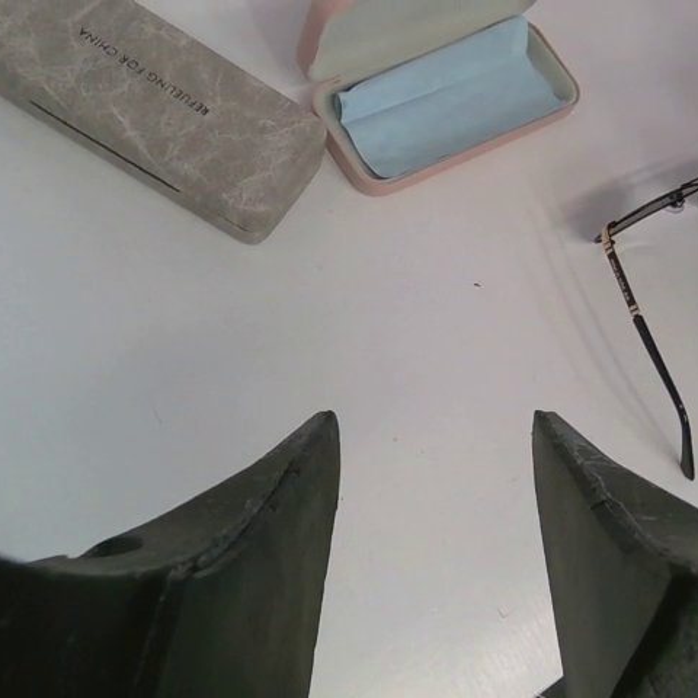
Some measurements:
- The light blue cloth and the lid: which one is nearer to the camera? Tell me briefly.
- The lid, I think.
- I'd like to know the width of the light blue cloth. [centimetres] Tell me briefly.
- Maybe 5.8 centimeters.
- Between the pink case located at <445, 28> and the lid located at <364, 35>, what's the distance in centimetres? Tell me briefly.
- Looks like 6.0 centimeters.
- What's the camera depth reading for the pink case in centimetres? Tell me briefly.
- The pink case sits about 34.2 centimeters away.
